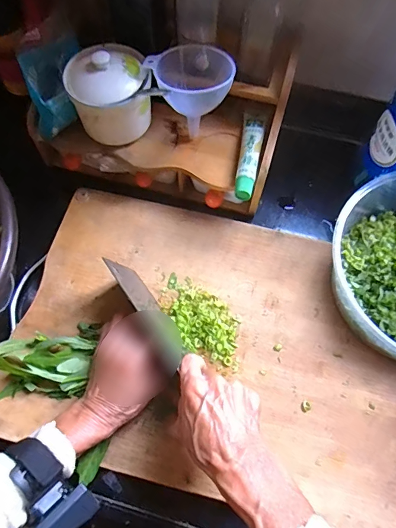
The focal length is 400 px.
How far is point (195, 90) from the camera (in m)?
0.444
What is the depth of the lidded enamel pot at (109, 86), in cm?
49.1
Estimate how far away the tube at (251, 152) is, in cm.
50.7
